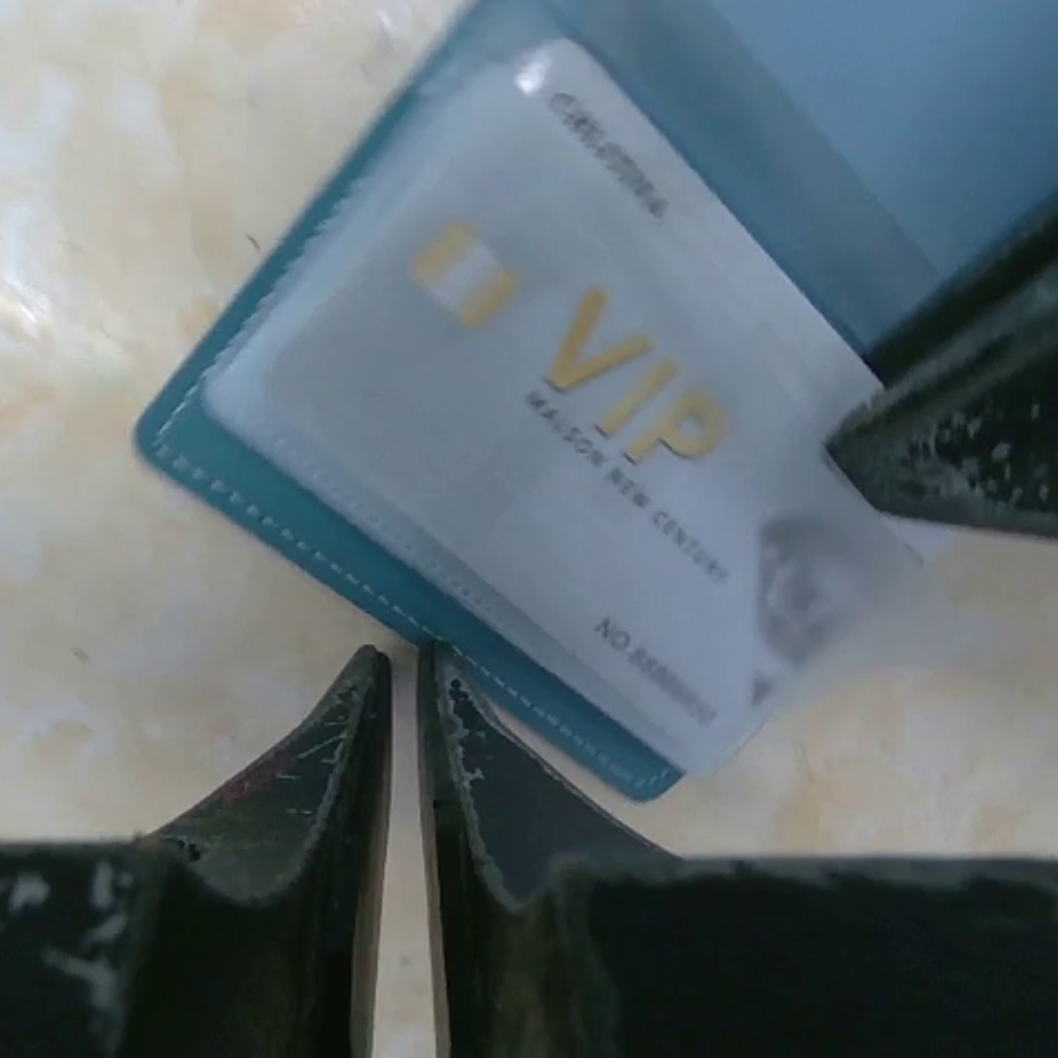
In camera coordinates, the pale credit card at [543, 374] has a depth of 0.119 metres.
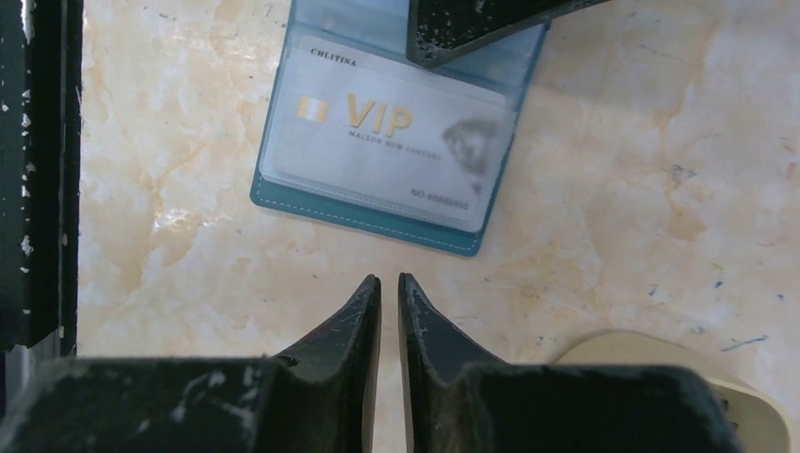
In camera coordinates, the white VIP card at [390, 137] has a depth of 0.165 metres.
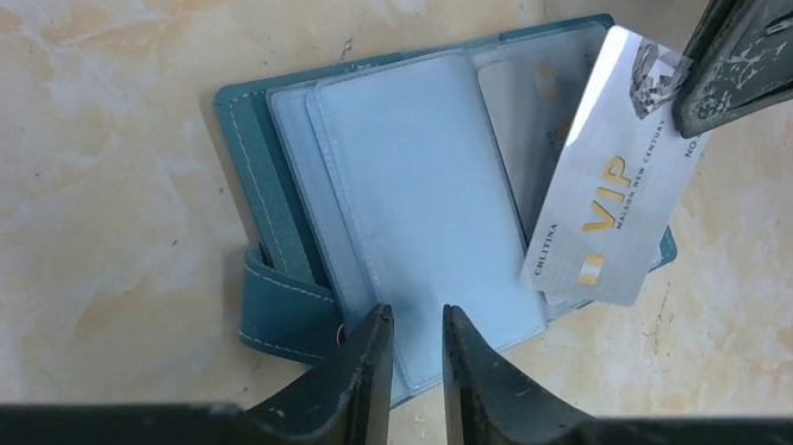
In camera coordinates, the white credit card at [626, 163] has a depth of 0.172 metres.
